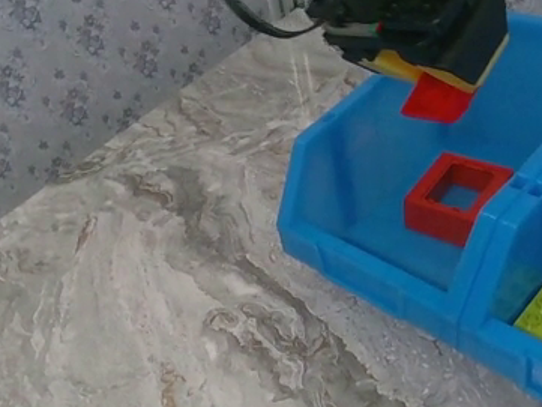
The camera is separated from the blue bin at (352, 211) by 49.0cm.
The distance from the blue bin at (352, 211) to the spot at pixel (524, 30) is 18.4cm.
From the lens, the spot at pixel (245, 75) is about 73.3cm away.
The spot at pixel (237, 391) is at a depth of 41.1cm.
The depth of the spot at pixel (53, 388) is 44.1cm.
